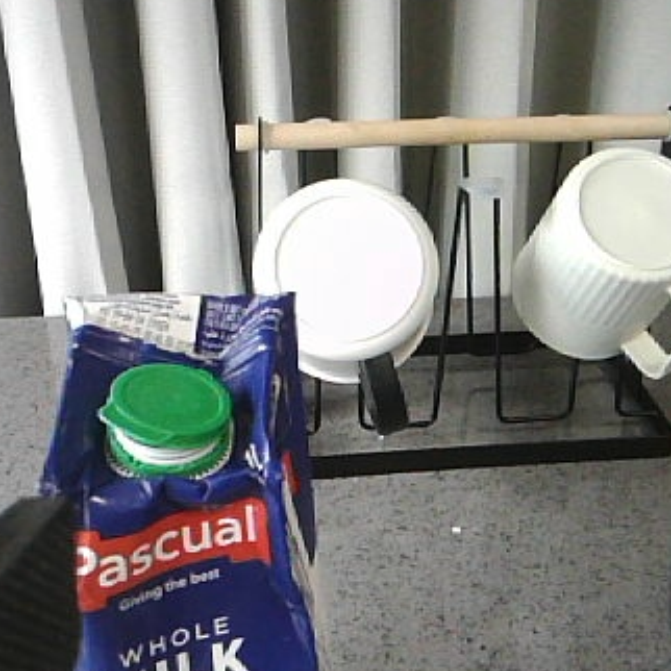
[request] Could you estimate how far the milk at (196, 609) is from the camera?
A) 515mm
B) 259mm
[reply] B)
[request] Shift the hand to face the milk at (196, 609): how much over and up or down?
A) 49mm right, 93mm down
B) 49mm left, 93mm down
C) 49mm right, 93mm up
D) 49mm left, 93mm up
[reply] B)
